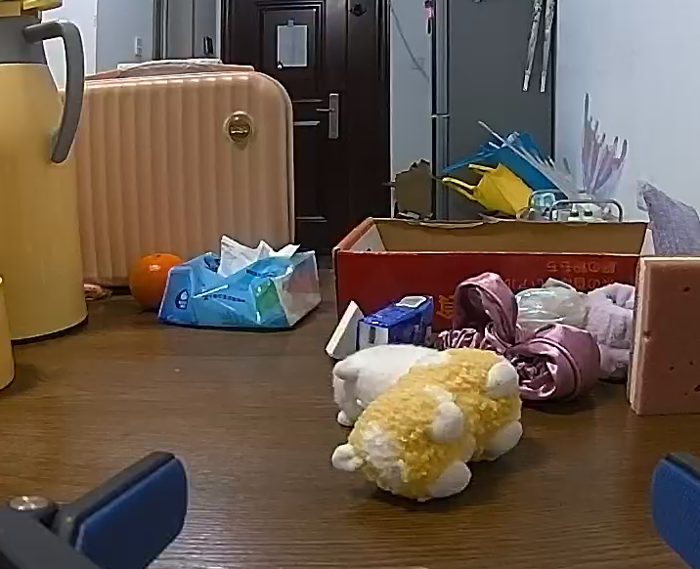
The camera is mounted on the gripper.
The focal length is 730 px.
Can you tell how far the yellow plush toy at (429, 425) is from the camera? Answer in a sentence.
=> The estimated depth of the yellow plush toy at (429, 425) from the camera is 0.329 m.
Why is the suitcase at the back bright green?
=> The suitcase isn't green; it's a peachy pink.
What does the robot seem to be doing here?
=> Its open gripper is facing a plush toy on the table, perhaps to pick it up, though the photo alone doesn't make the task certain.
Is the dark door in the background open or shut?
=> The dark door looks shut.
